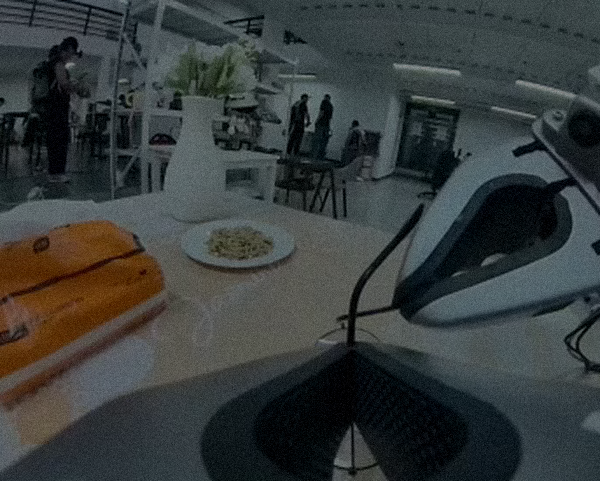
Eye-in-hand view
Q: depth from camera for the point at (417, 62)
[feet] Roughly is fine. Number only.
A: 12
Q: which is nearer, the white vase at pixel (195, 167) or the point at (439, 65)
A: white vase at pixel (195, 167)
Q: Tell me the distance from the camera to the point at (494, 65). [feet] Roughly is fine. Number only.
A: 11
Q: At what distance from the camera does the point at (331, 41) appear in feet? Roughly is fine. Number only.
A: 13
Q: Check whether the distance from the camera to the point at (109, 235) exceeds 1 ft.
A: no
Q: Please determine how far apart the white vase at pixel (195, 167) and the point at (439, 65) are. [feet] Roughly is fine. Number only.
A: 17
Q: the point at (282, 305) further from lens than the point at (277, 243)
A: no
